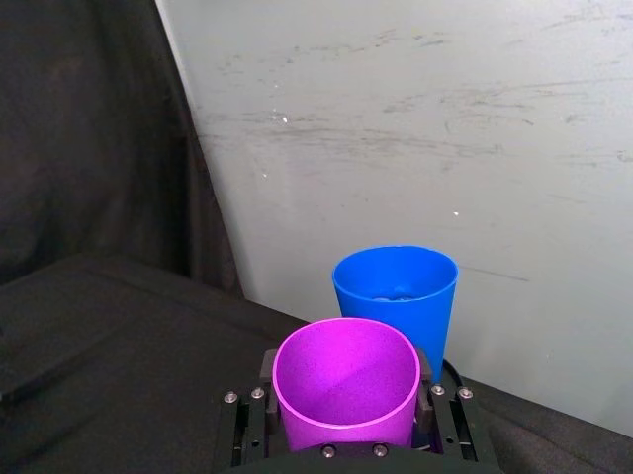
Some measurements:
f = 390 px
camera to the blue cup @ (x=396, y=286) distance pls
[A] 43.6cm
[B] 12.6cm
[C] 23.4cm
C
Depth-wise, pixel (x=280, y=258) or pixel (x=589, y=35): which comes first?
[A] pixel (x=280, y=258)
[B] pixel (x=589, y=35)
B
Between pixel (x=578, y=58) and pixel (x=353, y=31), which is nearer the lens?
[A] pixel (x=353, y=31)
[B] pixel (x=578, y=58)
B
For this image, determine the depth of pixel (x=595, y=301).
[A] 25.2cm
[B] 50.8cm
B
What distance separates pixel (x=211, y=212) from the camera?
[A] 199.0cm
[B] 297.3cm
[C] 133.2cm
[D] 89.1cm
D
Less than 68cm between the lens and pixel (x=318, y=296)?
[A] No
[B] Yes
A
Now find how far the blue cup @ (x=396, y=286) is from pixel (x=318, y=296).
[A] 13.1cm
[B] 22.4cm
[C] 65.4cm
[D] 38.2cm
C
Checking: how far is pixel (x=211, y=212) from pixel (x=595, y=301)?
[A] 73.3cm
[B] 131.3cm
A
